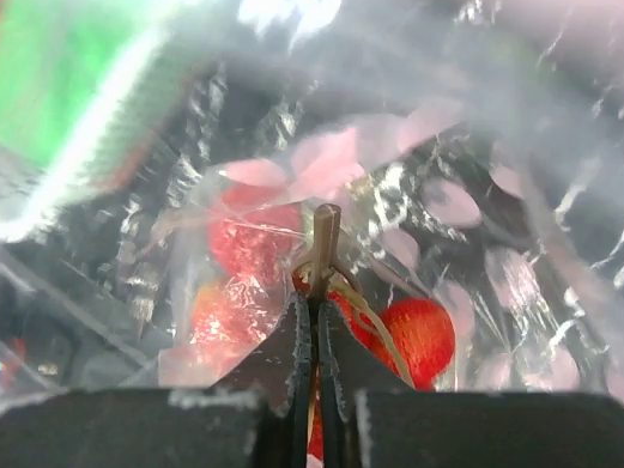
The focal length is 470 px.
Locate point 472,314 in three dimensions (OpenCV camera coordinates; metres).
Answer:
(0.101, 0.050, 0.290)

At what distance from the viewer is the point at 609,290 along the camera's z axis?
26.1cm

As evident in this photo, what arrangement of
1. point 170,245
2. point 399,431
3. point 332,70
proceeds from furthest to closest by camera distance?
point 170,245
point 332,70
point 399,431

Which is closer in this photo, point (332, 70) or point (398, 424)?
point (398, 424)

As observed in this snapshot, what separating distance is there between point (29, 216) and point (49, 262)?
0.159 m

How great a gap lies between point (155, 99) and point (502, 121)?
0.746 feet

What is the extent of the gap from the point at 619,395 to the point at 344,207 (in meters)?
0.200

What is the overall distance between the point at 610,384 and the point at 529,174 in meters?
0.130

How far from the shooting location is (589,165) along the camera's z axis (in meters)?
0.265

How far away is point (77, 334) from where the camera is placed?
1.374 feet

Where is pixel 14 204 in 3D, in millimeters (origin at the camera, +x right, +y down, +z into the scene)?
(-205, -21, 326)

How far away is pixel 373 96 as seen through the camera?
1.028 ft

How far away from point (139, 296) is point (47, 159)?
0.128 m

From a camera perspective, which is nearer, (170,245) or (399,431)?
(399,431)

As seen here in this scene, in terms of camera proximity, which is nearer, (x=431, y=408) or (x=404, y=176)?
(x=431, y=408)

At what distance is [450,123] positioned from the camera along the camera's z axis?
0.294 meters

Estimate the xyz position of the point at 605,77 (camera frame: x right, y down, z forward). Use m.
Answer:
(0.165, -0.088, 0.261)

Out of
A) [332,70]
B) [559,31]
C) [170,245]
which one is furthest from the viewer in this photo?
[170,245]

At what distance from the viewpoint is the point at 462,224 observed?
29.2 centimetres

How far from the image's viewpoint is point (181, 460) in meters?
0.031

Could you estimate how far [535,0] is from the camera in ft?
0.900

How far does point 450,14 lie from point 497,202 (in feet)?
0.397

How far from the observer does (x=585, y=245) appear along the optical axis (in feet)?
0.872
